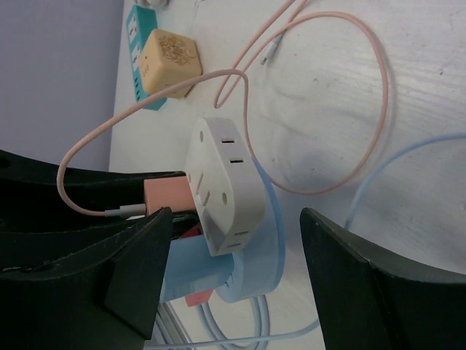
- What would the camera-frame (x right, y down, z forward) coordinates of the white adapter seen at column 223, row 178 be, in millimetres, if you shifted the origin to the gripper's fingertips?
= [-5, -18, -24]
